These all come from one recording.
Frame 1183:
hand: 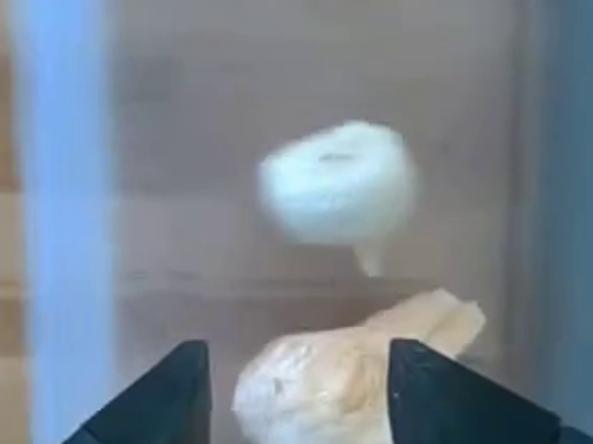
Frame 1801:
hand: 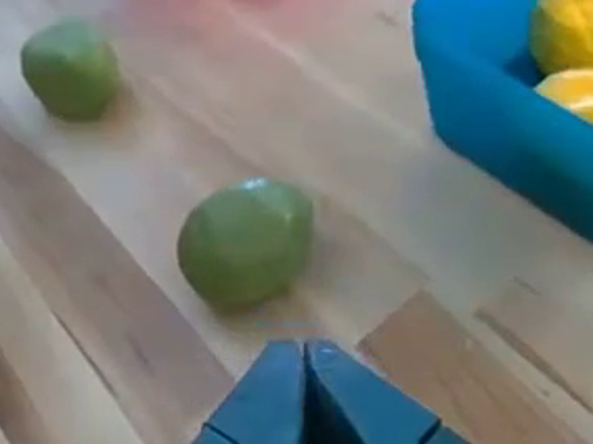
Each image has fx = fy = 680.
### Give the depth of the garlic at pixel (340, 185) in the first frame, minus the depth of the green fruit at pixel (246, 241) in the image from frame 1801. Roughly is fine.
-3 inches

